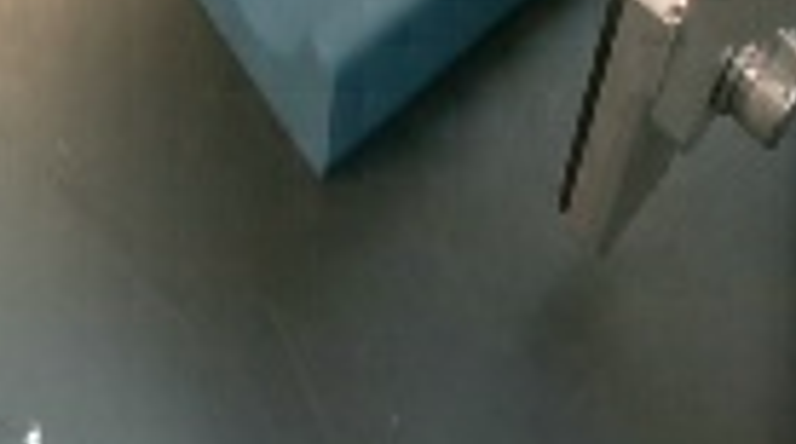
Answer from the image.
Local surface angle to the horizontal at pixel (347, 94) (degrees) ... 89°
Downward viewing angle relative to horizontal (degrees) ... 61°
